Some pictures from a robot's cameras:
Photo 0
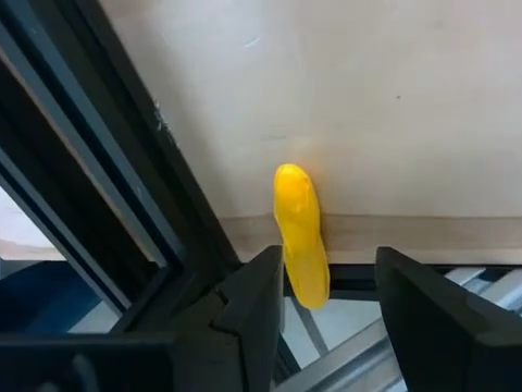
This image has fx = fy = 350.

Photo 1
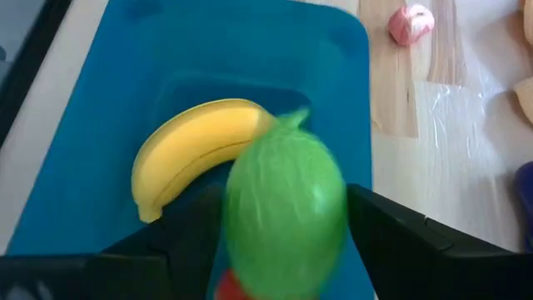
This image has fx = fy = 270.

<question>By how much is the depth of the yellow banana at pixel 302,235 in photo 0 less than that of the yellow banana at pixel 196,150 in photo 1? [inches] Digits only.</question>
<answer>0.8</answer>
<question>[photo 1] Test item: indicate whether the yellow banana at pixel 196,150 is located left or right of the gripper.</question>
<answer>left</answer>
